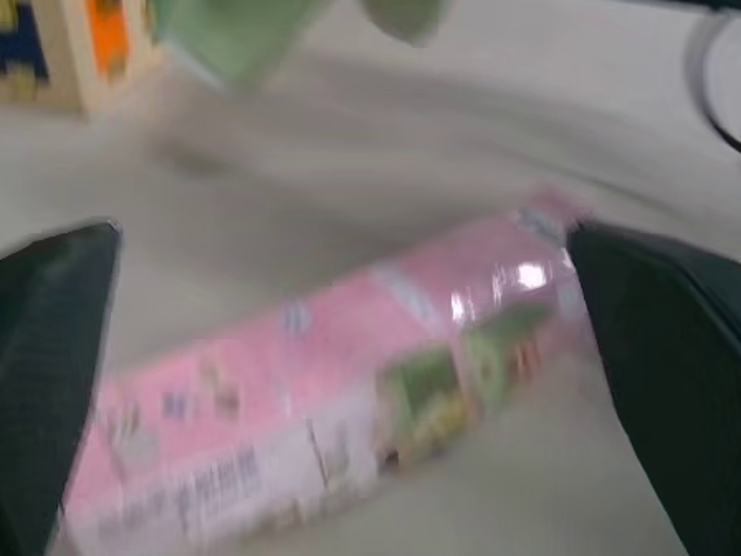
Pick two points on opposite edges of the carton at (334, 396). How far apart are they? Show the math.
True span ≈ 7.4 cm
Endpoints: (289, 302), (376, 484)
Apparent span = √((376 − 289)² + (484 − 302)²) = 202 px
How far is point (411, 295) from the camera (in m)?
0.249
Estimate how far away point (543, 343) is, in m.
0.273
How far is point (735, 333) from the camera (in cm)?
6.5
